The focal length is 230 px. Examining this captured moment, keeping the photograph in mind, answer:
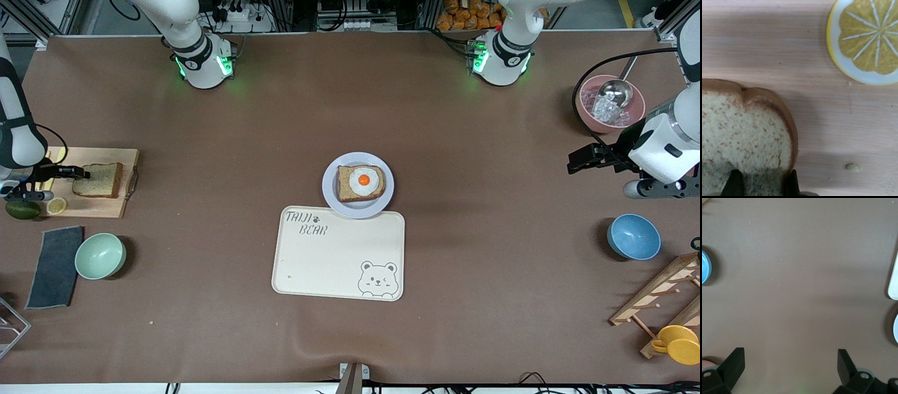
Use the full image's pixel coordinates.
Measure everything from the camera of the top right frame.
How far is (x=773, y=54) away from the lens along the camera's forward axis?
0.132 metres

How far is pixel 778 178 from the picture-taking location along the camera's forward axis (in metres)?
0.143

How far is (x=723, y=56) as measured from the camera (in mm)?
133

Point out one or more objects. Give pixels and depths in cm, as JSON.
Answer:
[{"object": "board", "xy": [737, 28], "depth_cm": 12.7}]

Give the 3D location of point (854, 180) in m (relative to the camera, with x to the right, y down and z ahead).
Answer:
(0.038, 0.059, 0.164)

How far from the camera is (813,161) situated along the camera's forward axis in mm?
160

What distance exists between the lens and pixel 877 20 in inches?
4.70

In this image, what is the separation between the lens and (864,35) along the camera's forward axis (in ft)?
0.401

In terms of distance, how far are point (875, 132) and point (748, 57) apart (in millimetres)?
92

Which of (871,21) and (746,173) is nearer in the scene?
(871,21)

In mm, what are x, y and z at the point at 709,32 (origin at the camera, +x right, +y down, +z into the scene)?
(-54, -39, 128)

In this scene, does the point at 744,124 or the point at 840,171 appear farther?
the point at 840,171

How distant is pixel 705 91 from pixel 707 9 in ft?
0.154

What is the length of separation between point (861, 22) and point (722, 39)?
7.9 cm

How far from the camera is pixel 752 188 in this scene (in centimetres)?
14.7

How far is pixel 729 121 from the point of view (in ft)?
0.427

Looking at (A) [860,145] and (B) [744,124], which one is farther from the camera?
(A) [860,145]

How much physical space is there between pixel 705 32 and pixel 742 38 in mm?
22
